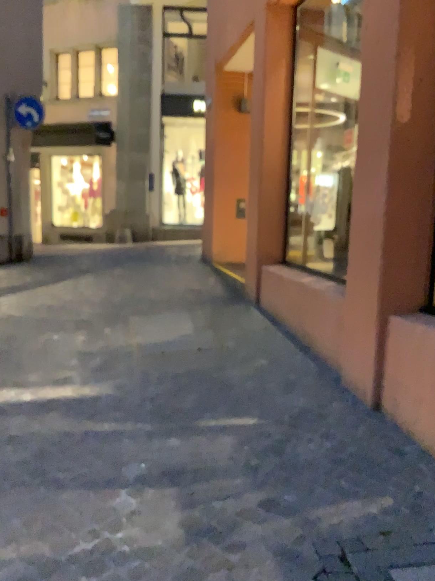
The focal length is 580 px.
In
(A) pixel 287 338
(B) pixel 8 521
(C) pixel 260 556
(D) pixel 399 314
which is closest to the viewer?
(C) pixel 260 556

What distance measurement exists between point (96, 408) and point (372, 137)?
7.55 ft

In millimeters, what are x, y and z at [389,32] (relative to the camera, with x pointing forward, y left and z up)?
(3253, -971, 1458)

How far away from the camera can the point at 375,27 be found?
334 centimetres

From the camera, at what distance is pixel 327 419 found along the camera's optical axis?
10.6ft

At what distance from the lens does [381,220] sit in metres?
3.32

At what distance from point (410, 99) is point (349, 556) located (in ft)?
7.80

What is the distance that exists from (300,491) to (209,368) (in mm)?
1690

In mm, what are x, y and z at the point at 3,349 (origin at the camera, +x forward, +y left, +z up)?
(4753, 1755, -481)

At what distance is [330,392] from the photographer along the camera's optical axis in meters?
3.66

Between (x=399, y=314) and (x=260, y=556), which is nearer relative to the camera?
(x=260, y=556)

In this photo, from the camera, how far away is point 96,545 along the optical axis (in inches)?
84.5

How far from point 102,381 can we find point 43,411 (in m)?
0.55

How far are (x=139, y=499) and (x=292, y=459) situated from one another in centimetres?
77

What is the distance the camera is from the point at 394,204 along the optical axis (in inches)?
129

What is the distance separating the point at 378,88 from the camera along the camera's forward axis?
3.33 m

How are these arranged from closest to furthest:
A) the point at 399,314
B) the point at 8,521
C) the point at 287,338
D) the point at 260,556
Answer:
the point at 260,556
the point at 8,521
the point at 399,314
the point at 287,338

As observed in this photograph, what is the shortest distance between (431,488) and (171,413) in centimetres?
148

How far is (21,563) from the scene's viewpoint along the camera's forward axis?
207 cm

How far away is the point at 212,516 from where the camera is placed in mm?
2312

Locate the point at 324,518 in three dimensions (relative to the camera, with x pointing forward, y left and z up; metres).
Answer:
(2.28, -0.42, -0.90)
